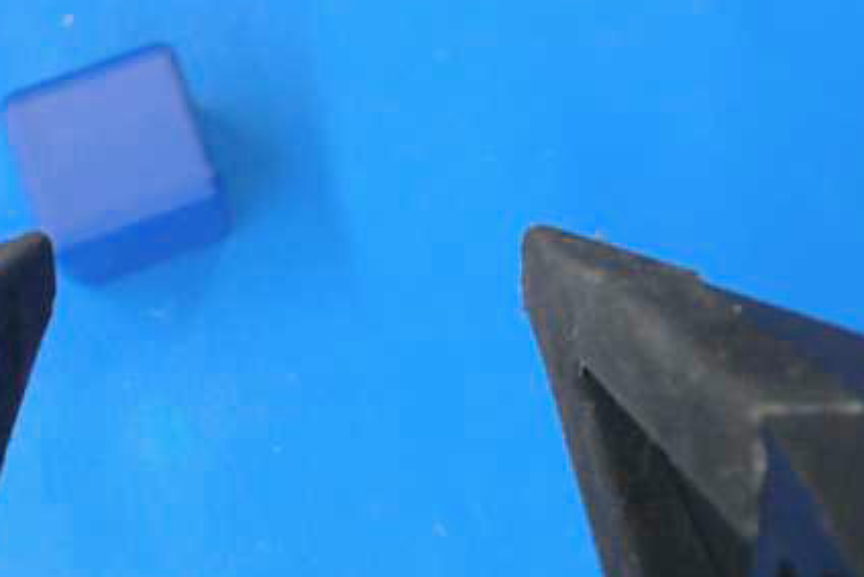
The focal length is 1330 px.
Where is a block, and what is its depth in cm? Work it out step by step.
Location: (115, 162)
Endpoints: (30, 197), (204, 135)
Size in pixels = √((204 − 30)² + (197 − 135)²) = 185 px
Physical size ≈ 3.9 cm
Distance = focal length × physical size ÷ size in pixels = 1330 × 3.9 ÷ 185 = 28.0 cm
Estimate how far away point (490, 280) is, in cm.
32.1
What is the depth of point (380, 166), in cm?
32.7
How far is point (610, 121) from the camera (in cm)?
32.8
